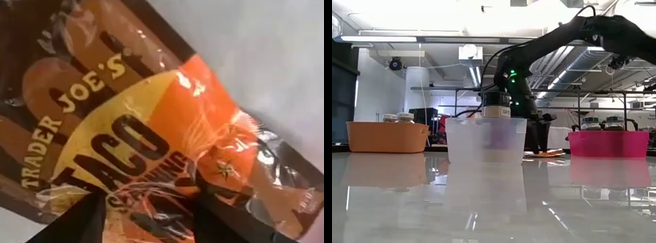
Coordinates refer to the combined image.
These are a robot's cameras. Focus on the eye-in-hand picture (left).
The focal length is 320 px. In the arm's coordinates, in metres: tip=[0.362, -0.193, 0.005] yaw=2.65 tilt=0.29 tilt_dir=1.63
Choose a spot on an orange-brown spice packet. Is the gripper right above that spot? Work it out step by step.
Orange-brown spice packet: pixel (124, 130)
Spot straight below the gripper: (151, 203)
Error right in the image ≈ -0.009 m
Error up in the image ≈ 0.029 m
Image right, in the arm's axes = (cos(yaw), sin(yaw)) = (cos(2.65), sin(2.65)) = (-0.882, 0.472)
Image up, in the arm's axes = (-sin(yaw), cos(yaw)) = (-0.472, -0.882)
Move = error right × image right + error up × image up = -0.009 × (-0.882, 0.472) + 0.029 × (-0.472, -0.882) = (-0.006, -0.030) m
Target = tip + move = (0.362, -0.193) + (-0.006, -0.030) = (0.356, -0.223) m
Distance to move = √((-0.006)² + (-0.030)²) = 0.031 m
Lined up (within 0.02 m)? 0.031 ≥ 0.02, so no
